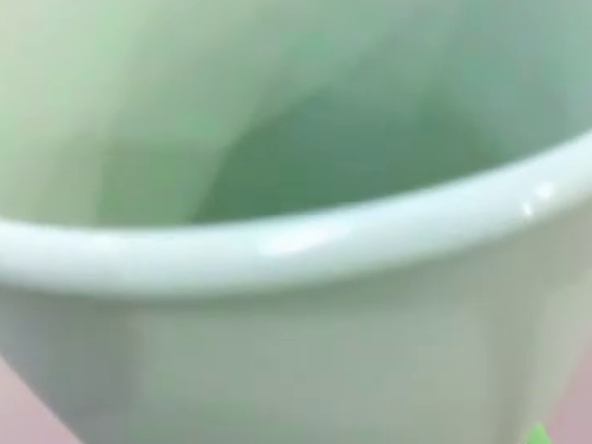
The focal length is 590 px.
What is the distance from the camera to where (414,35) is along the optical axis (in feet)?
0.36

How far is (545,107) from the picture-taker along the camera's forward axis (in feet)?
0.31

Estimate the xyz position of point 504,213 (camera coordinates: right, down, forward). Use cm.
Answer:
(1.5, -0.1, 4.1)

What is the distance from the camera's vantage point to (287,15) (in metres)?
0.11

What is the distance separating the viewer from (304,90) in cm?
12.0

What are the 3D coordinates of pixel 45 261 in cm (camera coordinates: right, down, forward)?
(-1.9, 0.3, 4.3)

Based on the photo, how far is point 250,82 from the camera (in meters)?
0.12

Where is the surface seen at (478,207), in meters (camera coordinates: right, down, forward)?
(0.013, -0.001, 0.041)

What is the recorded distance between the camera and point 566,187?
41 mm

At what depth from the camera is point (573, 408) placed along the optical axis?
18.1 centimetres

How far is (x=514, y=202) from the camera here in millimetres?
41

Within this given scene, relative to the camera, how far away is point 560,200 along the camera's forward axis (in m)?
0.04
